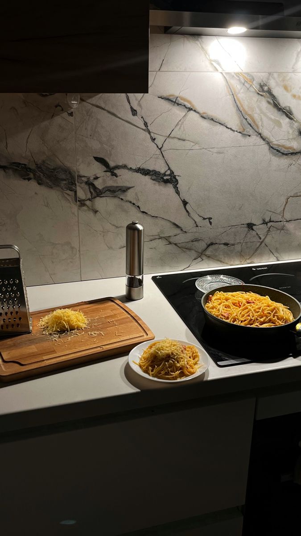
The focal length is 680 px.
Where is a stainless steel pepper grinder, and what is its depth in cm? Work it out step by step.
Position in the image: (134, 260)
Edge pixels: (134, 221), (134, 299)
Size in pixels = 299 - 221 = 78 px
Real size ~ 23.2 cm
Distance = focal length * real size / size in pixels = 680 * 23.2 / 78 = 202.3 cm
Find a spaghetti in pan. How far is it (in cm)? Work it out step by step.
Position in the image: (248, 310)
Edge pixels: (207, 302), (293, 318)
Size in pixels = sqrt((293 - 207)**2 + (318 - 302)**2) = 87 px
Real size ~ 24.2 cm
Distance = focal length * real size / size in pixels = 680 * 24.2 / 87 = 189.1 cm
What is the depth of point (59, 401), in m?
1.589
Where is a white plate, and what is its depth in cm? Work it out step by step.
Position in the image: (144, 345)
Edge pixels: (128, 358), (208, 363)
Size in pixels = sqrt((208 - 128)**2 + (363 - 358)**2) = 80 px
Real size ~ 20.3 cm
Distance = focal length * real size / size in pixels = 680 * 20.3 / 80 = 172.6 cm
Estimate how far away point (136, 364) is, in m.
1.691
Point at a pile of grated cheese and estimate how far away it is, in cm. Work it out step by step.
Position in the image: (63, 321)
Edge pixels: (37, 324), (87, 318)
Size in pixels = sqrt((87 - 37)**2 + (324 - 318)**2) = 50 px
Real size ~ 13.7 cm
Distance = focal length * real size / size in pixels = 680 * 13.7 / 50 = 186.3 cm
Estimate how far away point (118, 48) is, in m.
1.656
